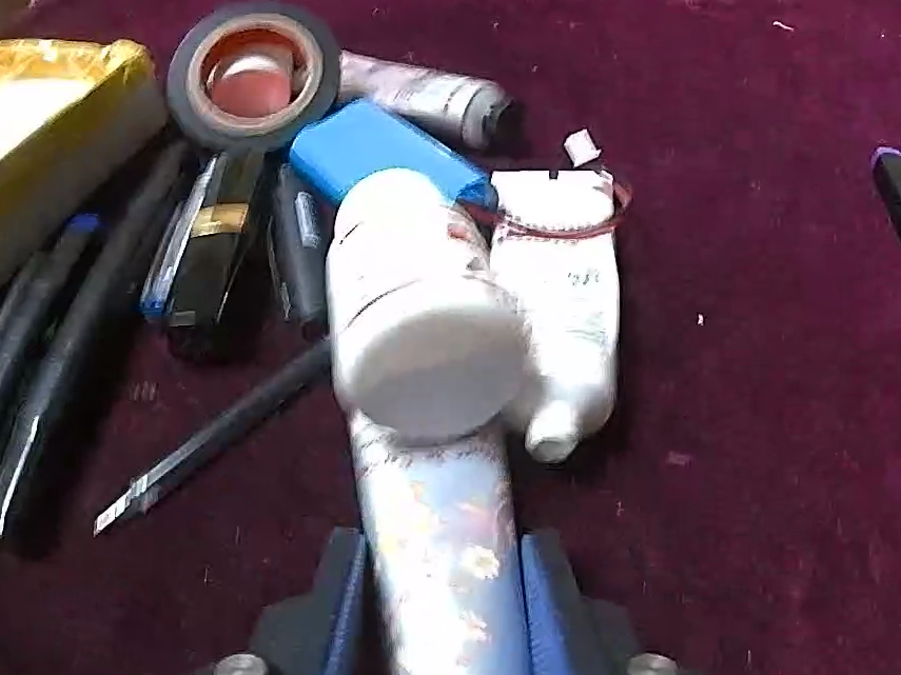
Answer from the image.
Would you say the white bottle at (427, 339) is narrower than 2.5 cm? Reply YES or NO.
NO
Is the white bottle positioned nearer to the camera than the black tape roll, or farther away from it? Answer with closer or farther.
closer
Quick one: in the image, is the black tape roll right of the white bottle or left of it?
left
Relative to the black tape roll, is the white bottle up or down in the image?
down
